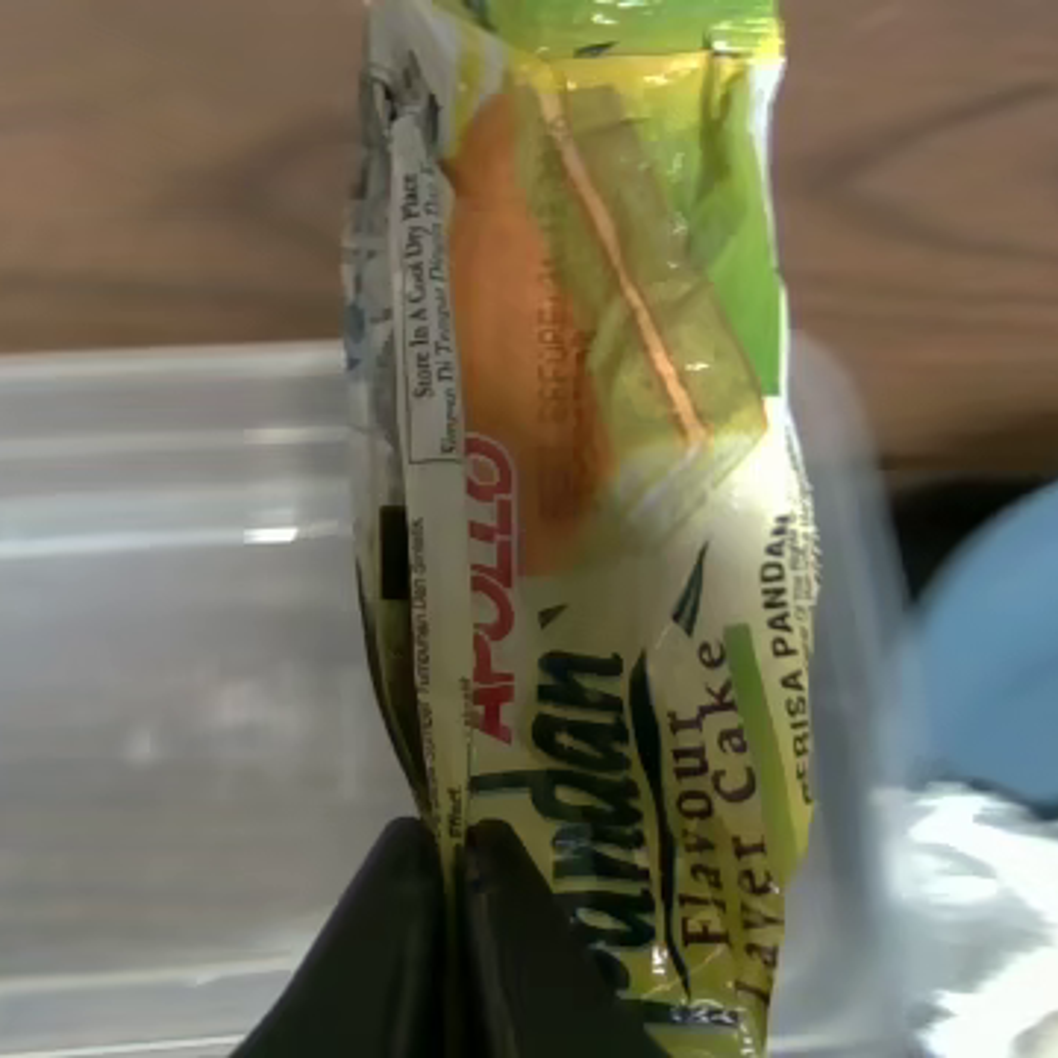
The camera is 27.4 cm above the work surface.
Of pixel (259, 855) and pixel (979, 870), pixel (259, 855) is lower.
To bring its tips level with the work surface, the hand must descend 17.3 cm.
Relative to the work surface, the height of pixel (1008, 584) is 1.9 cm.
